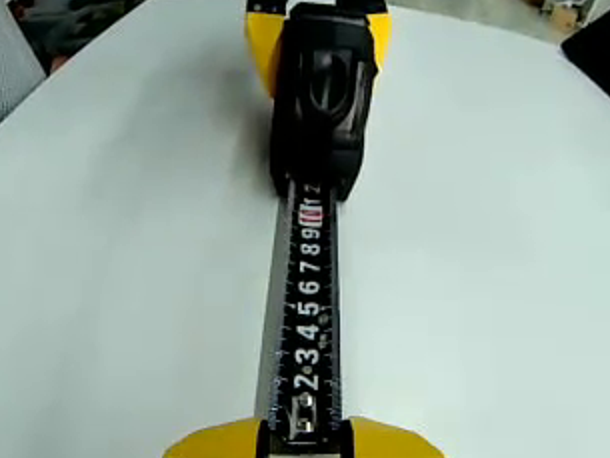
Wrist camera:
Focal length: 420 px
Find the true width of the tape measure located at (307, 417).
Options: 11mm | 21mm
21mm
